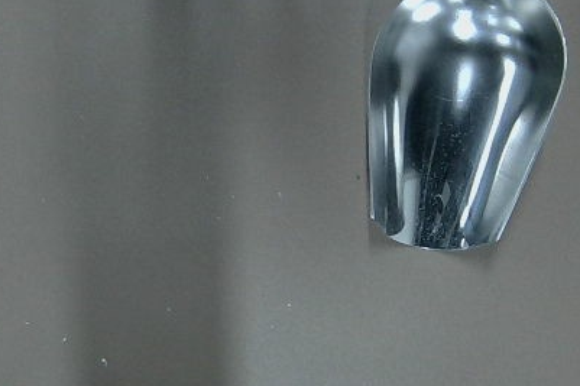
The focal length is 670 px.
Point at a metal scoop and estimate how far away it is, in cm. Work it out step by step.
Position in the image: (467, 67)
Endpoints: (382, 27), (564, 68)
Size in pixels = √((564 − 382)² + (68 − 27)²) = 187 px
True size ≈ 9.2 cm
Distance from the camera = focal length × true size / size in pixels = 670 × 9.2 / 187 = 33.0 cm
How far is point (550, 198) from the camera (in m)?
0.371
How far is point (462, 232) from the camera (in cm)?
35.5
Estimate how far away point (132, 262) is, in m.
0.389
